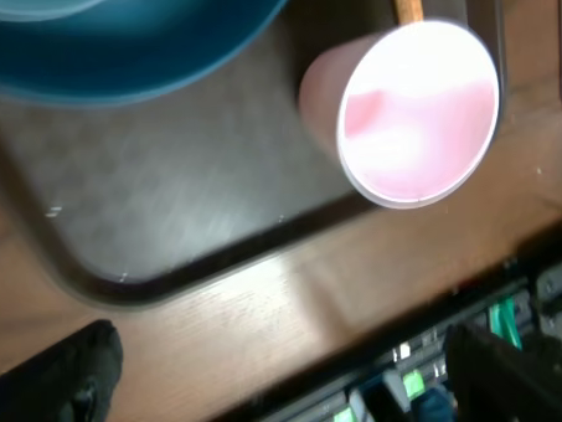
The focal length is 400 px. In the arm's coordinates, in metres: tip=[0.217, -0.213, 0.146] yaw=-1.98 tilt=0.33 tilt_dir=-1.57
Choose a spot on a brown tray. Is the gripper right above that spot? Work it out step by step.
Brown tray: pixel (161, 188)
Spot straight below the gripper: (200, 173)
Error right in the picture ≈ -0.022 m
Error up in the picture ≈ -0.006 m
Picture right, in the arm's axes = (cos(yaw), sin(yaw)) = (cos(-1.98), sin(-1.98)) = (-0.398, -0.917)
Picture up, in the arm's axes = (-sin(yaw), cos(yaw)) = (0.917, -0.398)
Move = error right · picture right + error up · picture up = -0.022 · (-0.398, -0.917) + (-0.006) · (0.917, -0.398) = (0.003, 0.023) m
New position = tip + move = (0.217, -0.213) + (0.003, 0.023) = (0.220, -0.190) m
Distance to move = √(0.003² + 0.023²) = 0.023 m
Lined up (within 0.02 m)? 0.023 ≥ 0.02, so no
